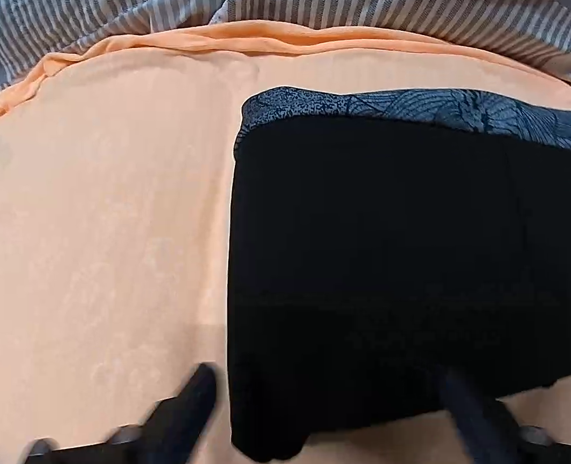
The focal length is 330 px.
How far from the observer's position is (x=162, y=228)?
0.232 m

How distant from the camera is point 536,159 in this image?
0.539 ft

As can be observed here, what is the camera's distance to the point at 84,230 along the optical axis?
227mm

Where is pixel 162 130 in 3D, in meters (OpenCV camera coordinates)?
(-0.105, -0.087, 0.263)

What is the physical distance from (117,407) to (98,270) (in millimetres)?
96

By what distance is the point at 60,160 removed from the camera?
0.828 ft

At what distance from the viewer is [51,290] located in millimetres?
211

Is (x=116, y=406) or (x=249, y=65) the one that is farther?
(x=249, y=65)

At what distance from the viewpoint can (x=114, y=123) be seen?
0.871ft

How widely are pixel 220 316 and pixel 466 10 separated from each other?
1.189 ft

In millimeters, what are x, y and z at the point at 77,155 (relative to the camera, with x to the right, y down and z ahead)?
(-188, -74, 254)

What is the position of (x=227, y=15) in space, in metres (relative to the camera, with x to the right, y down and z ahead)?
(-0.066, -0.226, 0.293)

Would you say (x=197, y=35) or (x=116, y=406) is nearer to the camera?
(x=116, y=406)

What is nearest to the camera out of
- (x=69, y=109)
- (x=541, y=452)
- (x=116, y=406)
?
(x=541, y=452)

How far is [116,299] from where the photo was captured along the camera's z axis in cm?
21.0

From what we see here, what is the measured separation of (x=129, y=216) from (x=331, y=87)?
0.666 ft

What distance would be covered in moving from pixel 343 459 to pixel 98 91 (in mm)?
377

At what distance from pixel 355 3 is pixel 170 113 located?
0.691ft

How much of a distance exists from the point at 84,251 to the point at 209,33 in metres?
0.237

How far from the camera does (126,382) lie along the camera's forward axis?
190 mm

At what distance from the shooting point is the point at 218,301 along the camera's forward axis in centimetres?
21.1

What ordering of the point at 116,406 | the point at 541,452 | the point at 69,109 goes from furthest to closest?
the point at 69,109, the point at 116,406, the point at 541,452

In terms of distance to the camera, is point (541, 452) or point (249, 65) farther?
point (249, 65)
